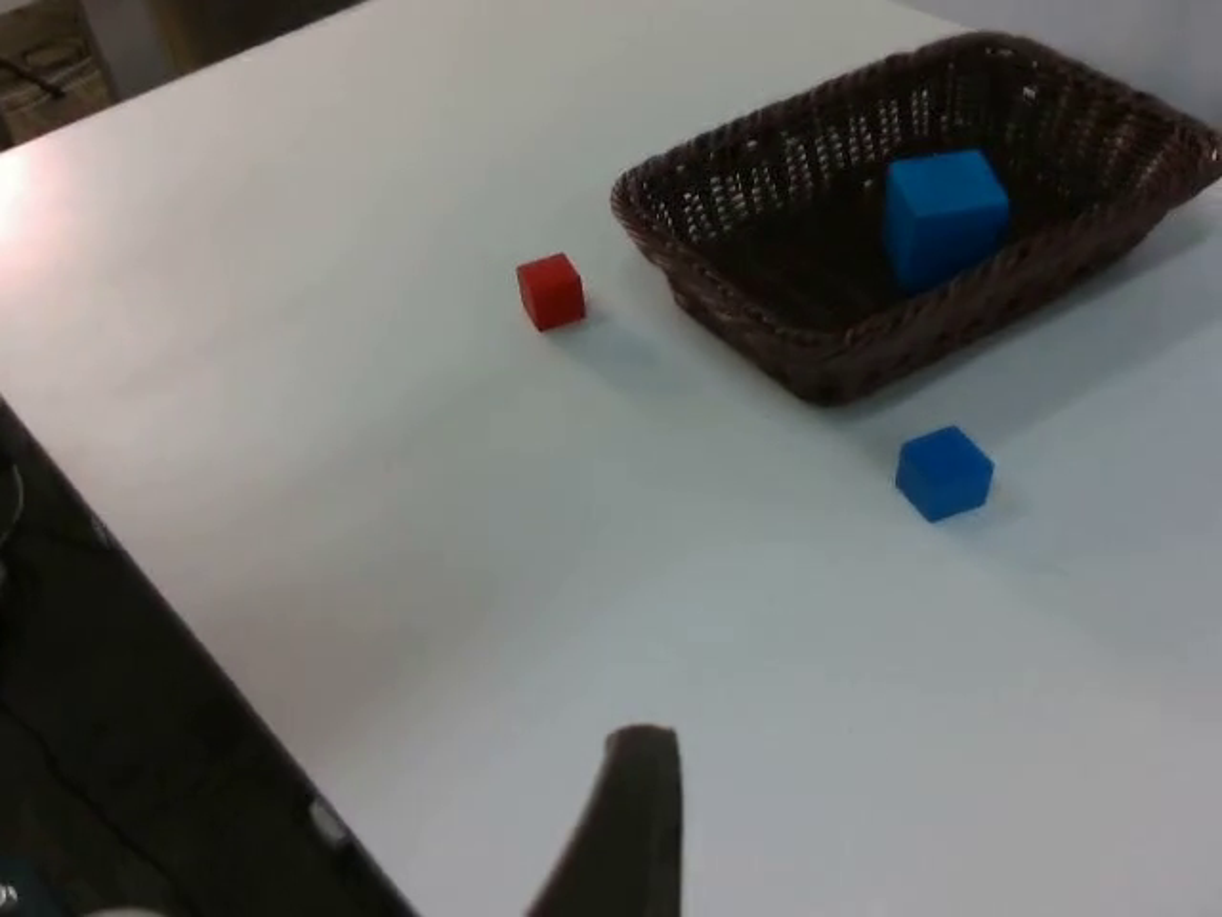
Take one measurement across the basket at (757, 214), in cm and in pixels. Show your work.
Actual size ≈ 27.7 cm
Edges: (688, 310), (1138, 92)
Apparent size = √((1138 − 688)² + (310 − 92)²) = 500 px
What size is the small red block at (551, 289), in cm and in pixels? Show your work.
Actual size ≈ 3.8 cm
Edges: (542, 260), (562, 326)
Apparent size = √((562 − 542)² + (326 − 260)²) = 69 px
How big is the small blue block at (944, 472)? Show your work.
Actual size ≈ 4.2 cm
Edges: (900, 489), (988, 457)
Apparent size = √((988 − 900)² + (489 − 457)²) = 94 px
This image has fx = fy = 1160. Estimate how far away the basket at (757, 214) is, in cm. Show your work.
Distance from the camera = focal length × actual size ÷ apparent size = 1160 × 27.7 ÷ 500 = 64.3 cm
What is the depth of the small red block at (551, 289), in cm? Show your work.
Distance from the camera = focal length × actual size ÷ apparent size = 1160 × 3.8 ÷ 69 = 63.9 cm
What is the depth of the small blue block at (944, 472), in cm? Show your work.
Distance from the camera = focal length × actual size ÷ apparent size = 1160 × 4.2 ÷ 94 = 51.8 cm
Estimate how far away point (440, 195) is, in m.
0.761
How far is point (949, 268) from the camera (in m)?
0.617
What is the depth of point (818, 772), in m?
0.448
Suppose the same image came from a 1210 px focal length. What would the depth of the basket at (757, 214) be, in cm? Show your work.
Distance from the camera = focal length × actual size ÷ apparent size = 1210 × 27.7 ÷ 500 = 67.0 cm
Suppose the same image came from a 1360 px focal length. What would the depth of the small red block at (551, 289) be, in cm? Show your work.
Distance from the camera = focal length × actual size ÷ apparent size = 1360 × 3.8 ÷ 69 = 74.9 cm
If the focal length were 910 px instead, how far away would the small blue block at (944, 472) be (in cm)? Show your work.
Distance from the camera = focal length × actual size ÷ apparent size = 910 × 4.2 ÷ 94 = 40.7 cm
